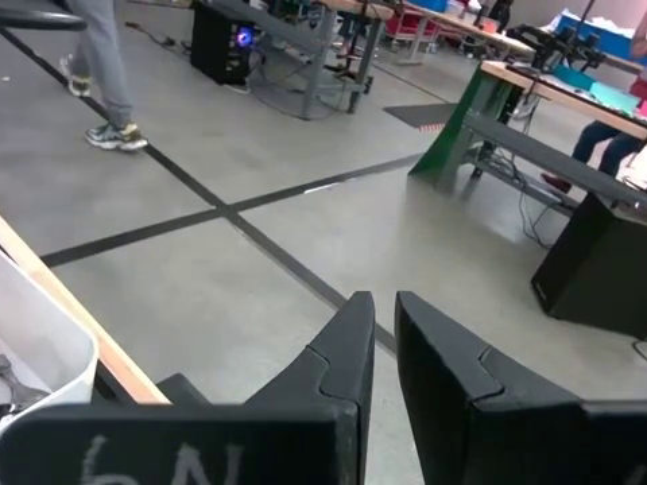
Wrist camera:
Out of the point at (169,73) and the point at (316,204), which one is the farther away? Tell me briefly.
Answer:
That would be the point at (169,73).
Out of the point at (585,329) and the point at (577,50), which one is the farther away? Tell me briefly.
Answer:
That would be the point at (577,50).
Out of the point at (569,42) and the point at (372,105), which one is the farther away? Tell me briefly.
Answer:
That would be the point at (372,105).
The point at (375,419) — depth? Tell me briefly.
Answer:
133 centimeters or so.
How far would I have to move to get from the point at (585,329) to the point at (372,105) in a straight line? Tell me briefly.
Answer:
My estimate is 262 centimeters.
